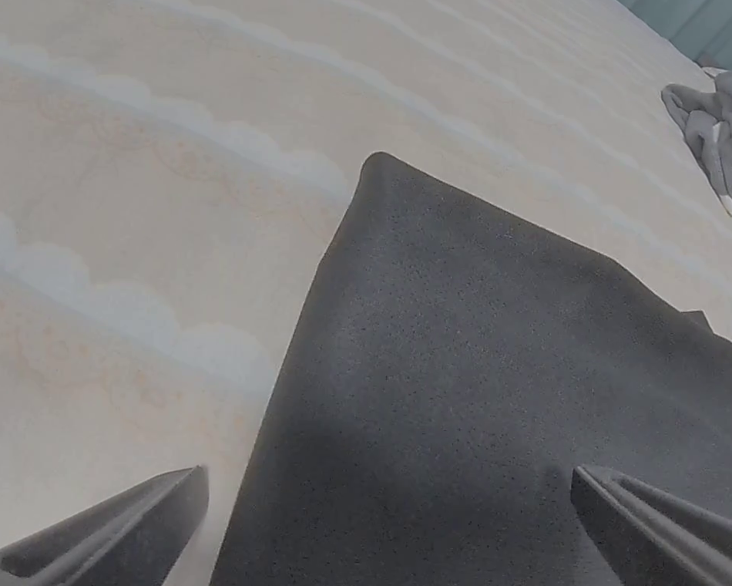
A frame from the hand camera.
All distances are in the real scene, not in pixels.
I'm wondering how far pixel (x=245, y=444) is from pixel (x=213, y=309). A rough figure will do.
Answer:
approx. 4 cm
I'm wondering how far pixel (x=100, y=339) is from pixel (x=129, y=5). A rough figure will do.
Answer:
approx. 18 cm
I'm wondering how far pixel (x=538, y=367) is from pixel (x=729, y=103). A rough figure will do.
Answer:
approx. 49 cm
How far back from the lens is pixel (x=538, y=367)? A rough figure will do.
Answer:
approx. 13 cm
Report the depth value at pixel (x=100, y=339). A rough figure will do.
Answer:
approx. 10 cm
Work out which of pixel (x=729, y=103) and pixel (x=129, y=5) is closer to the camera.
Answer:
pixel (x=129, y=5)
